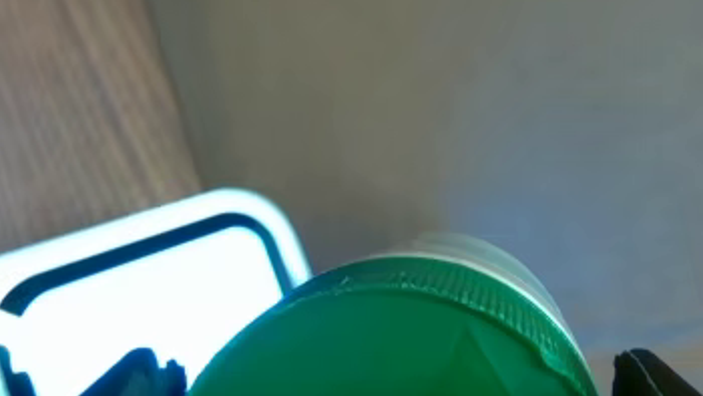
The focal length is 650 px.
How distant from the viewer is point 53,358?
189 mm

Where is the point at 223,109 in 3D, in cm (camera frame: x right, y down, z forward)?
(-6.2, -4.4, 32.8)

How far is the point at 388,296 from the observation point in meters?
0.077

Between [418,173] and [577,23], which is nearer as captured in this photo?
[577,23]

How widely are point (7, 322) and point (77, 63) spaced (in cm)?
15.0

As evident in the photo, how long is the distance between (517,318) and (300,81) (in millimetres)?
228

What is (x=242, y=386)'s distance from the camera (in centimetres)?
8.1

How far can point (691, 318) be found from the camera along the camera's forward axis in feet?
0.643

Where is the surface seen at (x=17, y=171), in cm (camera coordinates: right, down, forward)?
(-13.0, -1.1, 26.7)

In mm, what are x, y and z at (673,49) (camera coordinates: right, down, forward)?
(98, -45, 186)

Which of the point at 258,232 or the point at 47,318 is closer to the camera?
the point at 47,318

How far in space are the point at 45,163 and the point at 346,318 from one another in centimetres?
23.4

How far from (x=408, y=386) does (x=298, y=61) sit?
233 millimetres

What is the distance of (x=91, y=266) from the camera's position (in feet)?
0.651

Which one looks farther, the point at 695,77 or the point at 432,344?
the point at 695,77

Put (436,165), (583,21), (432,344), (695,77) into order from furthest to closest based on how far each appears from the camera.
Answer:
(436,165) → (583,21) → (695,77) → (432,344)

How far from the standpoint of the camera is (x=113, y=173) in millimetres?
295

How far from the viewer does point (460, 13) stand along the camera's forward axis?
23.4cm

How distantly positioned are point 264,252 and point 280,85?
104mm

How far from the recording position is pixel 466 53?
0.234 m

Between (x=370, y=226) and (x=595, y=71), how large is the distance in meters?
0.115

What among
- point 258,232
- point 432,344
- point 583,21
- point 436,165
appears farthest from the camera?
point 436,165

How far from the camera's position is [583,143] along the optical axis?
21.0 centimetres
